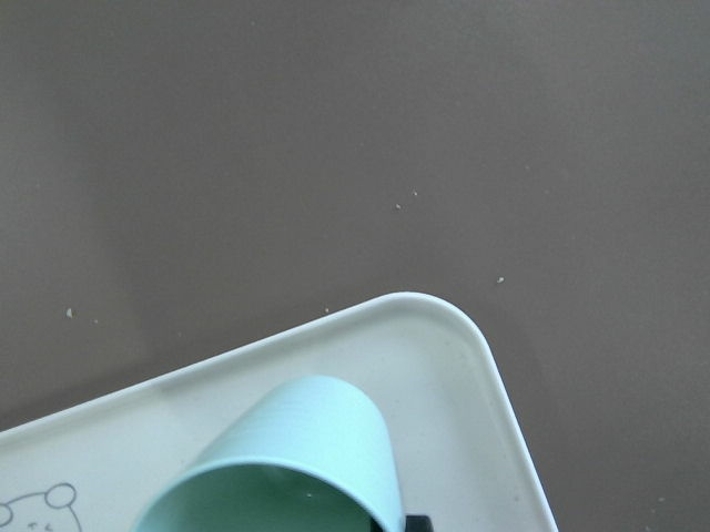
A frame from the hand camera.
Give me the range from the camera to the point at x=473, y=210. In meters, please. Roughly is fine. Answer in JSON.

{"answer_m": 0.22}

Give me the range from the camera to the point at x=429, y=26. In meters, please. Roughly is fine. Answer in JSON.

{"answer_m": 0.22}

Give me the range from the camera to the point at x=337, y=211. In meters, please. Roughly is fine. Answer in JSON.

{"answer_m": 0.23}

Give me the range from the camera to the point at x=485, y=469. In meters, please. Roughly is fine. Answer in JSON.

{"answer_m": 0.22}

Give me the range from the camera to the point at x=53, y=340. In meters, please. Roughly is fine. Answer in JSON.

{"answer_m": 0.26}

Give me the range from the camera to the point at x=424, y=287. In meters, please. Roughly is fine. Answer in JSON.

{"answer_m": 0.22}

